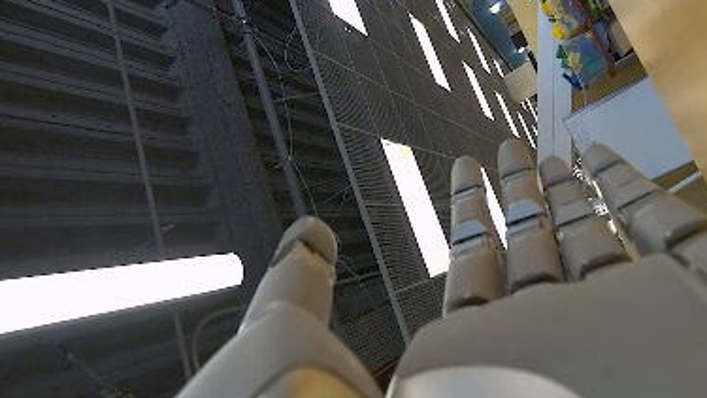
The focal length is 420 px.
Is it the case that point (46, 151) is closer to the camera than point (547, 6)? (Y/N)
Y
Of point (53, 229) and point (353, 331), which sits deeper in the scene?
Point (353, 331)
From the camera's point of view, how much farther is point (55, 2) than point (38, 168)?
0.5 m
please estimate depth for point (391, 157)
3.3 m
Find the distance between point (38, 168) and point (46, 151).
0.1 m
